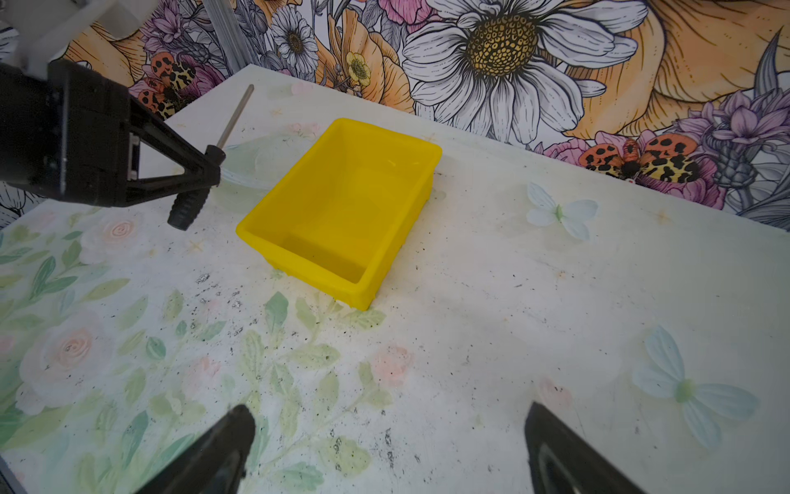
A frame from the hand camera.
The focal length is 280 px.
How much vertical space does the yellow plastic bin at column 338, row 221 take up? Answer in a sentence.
In this pose, the height of the yellow plastic bin at column 338, row 221 is 8 cm.
